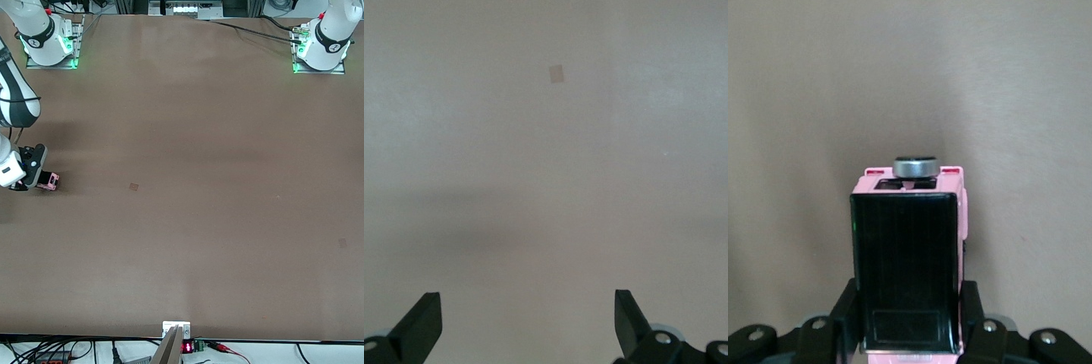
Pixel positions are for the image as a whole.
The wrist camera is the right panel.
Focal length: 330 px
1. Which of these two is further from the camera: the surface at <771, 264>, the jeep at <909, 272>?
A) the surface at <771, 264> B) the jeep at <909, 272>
A
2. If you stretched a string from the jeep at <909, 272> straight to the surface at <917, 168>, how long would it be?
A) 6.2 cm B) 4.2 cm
B
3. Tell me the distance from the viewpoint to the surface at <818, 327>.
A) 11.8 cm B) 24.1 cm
A
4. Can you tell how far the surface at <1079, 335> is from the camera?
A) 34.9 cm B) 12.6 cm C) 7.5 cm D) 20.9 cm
D
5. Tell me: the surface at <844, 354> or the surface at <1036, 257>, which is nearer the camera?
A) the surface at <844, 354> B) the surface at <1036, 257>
A
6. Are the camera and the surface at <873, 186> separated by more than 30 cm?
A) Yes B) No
B
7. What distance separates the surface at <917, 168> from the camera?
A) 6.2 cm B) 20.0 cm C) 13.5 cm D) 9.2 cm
C
